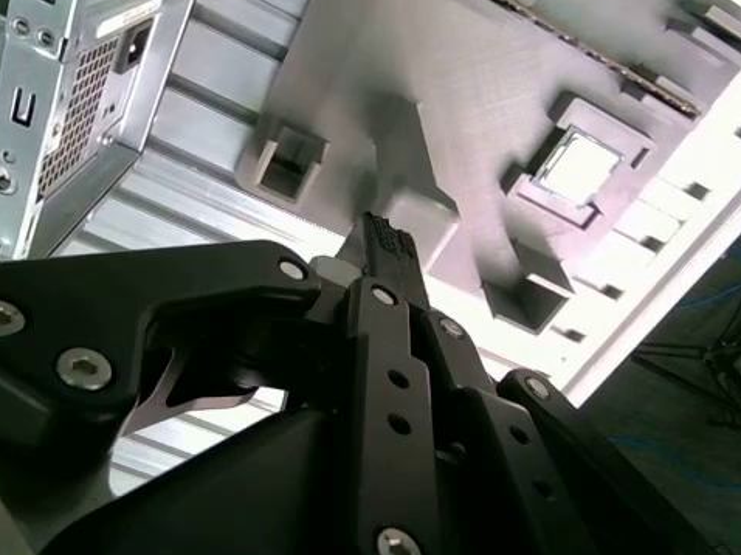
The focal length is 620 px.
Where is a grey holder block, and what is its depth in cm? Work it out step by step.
Pixel: (527, 306)
Opposite edges: (506, 322), (550, 257)
Apparent span = sqrt((550 - 506)^2 + (322 - 257)^2) = 78 px
Physical span ≈ 4.9 cm
Distance = focal length * physical span / apparent span = 620 * 4.9 / 78 = 38.9 cm
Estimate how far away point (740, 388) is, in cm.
120.2
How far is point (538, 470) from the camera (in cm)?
8.8
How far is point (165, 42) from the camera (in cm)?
32.3
